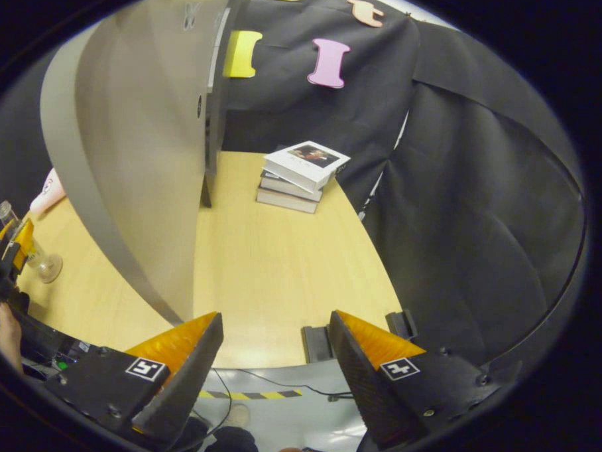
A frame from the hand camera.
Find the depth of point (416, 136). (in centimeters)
About 83.2 cm
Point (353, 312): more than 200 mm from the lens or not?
Yes
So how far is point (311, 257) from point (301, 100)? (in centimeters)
About 72.5 cm
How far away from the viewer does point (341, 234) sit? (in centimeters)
About 54.8 cm
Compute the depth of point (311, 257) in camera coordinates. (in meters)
About 0.470 m
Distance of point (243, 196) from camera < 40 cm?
No
